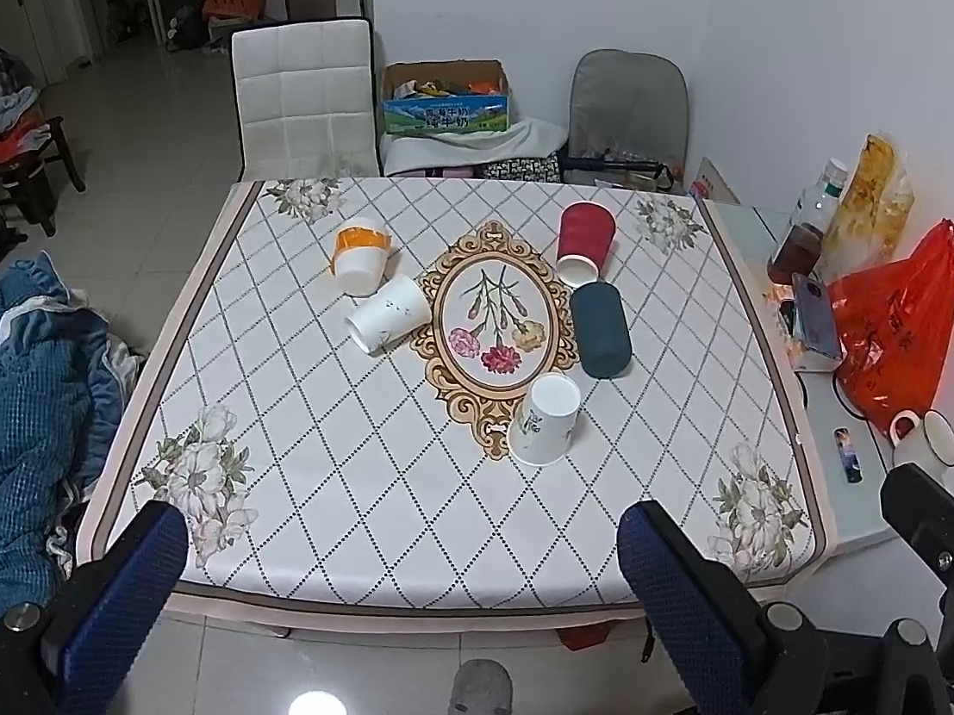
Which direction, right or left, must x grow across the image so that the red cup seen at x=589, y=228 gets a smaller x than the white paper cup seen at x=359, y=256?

Left.

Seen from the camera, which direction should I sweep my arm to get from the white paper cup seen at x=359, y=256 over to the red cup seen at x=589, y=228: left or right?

Right.

